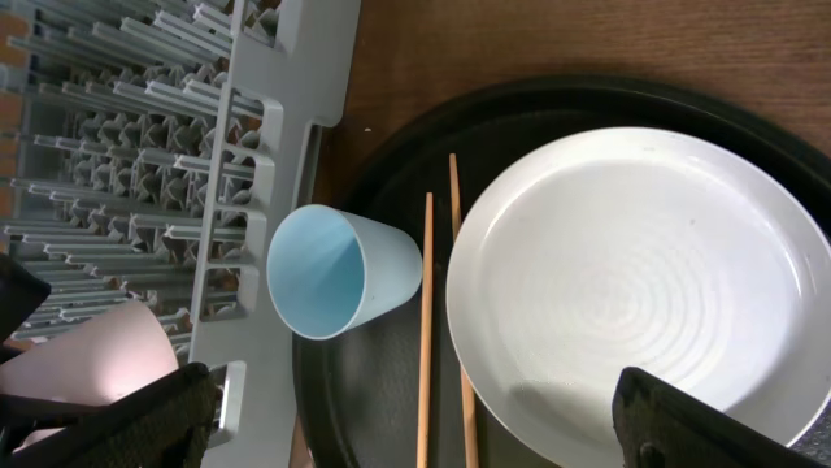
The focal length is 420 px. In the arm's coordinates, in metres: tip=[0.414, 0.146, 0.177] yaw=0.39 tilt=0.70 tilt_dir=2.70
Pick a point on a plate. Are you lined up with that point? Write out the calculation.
Plate: pixel (642, 258)
Spot straight below the gripper: (563, 309)
Offset right in the image: about 0.043 m
Offset up in the image: about 0.031 m
Image right, in the arm's axes = (cos(yaw), sin(yaw)) = (cos(0.39), sin(0.39)) = (0.925, 0.380)
Image up, in the arm's axes = (-sin(yaw), cos(yaw)) = (-0.380, 0.925)
Move = offset right * image right + offset up * image up = 0.043 * (0.925, 0.380) + 0.031 * (-0.380, 0.925) = (0.028, 0.045) m
Goal = tip + move = (0.414, 0.146) + (0.028, 0.045) = (0.442, 0.191) m
Length of the move = sqrt(0.028^2 + 0.045^2) = 0.053 m
Lined up (within 0.02 m)? 0.053 >= 0.02, so no
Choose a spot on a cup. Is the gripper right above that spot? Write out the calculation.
Cup: pixel (344, 260)
Spot straight below the gripper: (563, 309)
Offset right in the image: about -0.138 m
Offset up in the image: about 0.029 m
Image right, in the arm's axes = (cos(yaw), sin(yaw)) = (cos(0.39), sin(0.39)) = (0.925, 0.380)
Image up, in the arm's axes = (-sin(yaw), cos(yaw)) = (-0.380, 0.925)
Move = offset right * image right + offset up * image up = -0.138 * (0.925, 0.380) + 0.029 * (-0.380, 0.925) = (-0.139, -0.026) m
Goal = tip + move = (0.414, 0.146) + (-0.139, -0.026) = (0.275, 0.120) m
Length of the move = sqrt((-0.139)^2 + (-0.026)^2) = 0.141 m
Lined up (within 0.02 m)? 0.141 >= 0.02, so no
